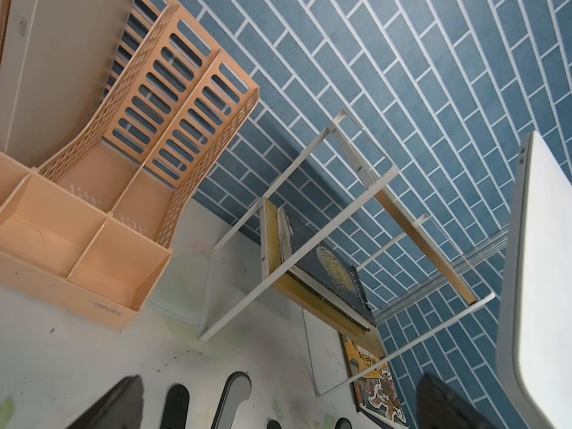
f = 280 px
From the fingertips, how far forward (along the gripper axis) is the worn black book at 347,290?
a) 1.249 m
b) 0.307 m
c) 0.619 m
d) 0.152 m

b

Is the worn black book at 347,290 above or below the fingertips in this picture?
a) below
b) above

b

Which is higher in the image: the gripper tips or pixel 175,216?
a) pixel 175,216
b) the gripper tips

a

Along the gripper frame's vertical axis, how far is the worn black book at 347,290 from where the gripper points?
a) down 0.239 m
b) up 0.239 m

a

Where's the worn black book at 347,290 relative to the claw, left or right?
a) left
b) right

b

